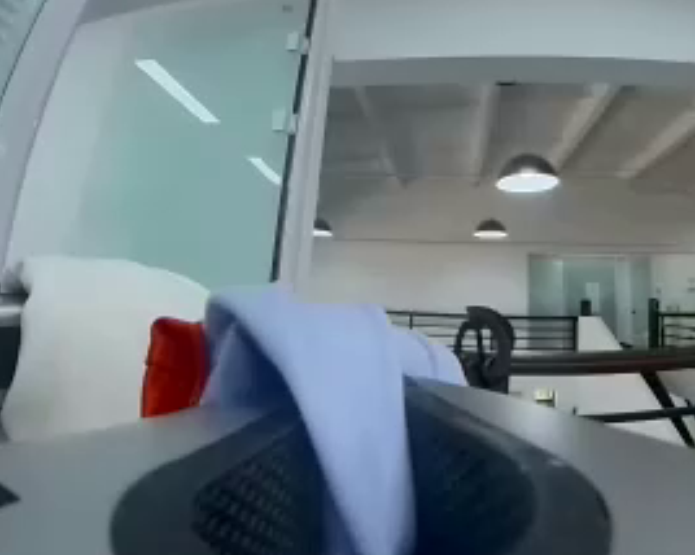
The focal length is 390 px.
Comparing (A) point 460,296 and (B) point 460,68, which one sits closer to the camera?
(B) point 460,68

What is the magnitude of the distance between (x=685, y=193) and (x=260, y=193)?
306.01 inches

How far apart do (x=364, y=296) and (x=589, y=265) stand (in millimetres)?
3983

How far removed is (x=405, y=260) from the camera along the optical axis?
6765 millimetres

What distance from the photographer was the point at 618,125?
429.0 cm

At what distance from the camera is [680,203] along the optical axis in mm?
5559

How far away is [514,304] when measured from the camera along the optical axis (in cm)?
638.4

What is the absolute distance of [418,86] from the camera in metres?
3.842

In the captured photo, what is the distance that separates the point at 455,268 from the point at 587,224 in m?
2.458

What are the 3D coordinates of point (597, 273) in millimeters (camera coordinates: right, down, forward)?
(4297, 99, 6075)

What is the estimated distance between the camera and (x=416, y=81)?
1.556m

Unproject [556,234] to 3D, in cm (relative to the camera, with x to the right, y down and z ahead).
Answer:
(357.0, -61.9, 616.1)

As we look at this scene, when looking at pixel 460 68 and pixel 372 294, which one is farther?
pixel 372 294

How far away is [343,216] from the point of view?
22.879ft

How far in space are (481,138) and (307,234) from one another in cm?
431.5

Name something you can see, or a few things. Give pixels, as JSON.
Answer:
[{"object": "blue cloth", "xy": [333, 462]}]

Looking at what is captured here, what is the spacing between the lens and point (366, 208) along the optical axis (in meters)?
6.876

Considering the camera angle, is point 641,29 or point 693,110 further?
point 693,110
